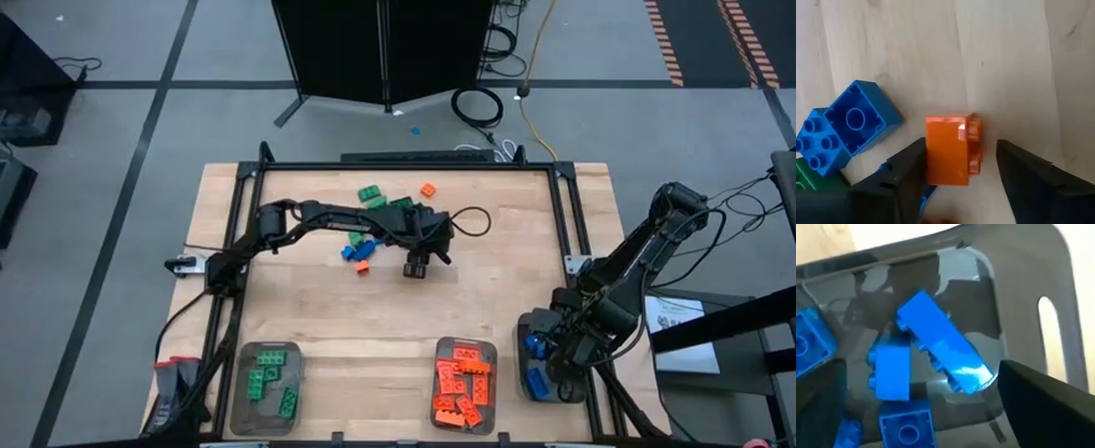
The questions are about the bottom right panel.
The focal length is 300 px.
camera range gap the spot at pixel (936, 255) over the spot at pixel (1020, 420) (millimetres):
94
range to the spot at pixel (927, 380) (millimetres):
211
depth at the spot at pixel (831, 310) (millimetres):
193
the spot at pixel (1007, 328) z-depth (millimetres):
209
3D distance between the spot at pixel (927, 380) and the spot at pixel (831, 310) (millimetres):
81
